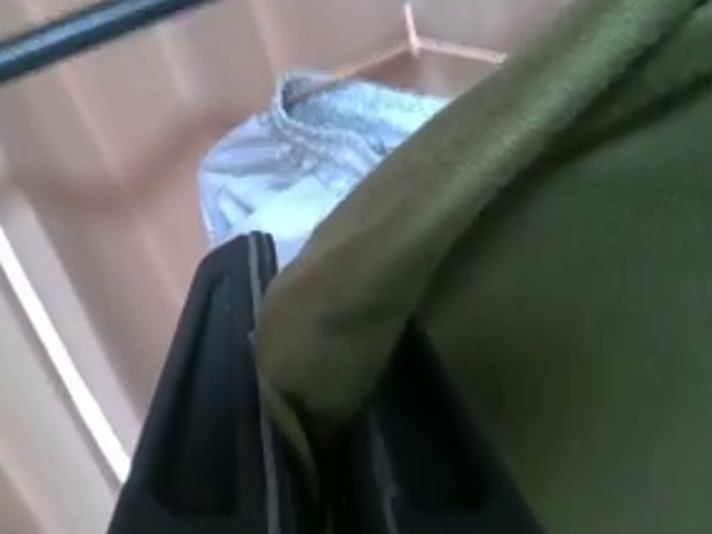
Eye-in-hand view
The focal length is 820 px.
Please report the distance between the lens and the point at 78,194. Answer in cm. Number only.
66.5
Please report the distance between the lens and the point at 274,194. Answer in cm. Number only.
60.3
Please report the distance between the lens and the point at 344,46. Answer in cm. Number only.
70.4
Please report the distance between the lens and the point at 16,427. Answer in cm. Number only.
76.1
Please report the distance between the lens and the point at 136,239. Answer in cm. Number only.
73.0
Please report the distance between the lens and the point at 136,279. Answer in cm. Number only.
73.3
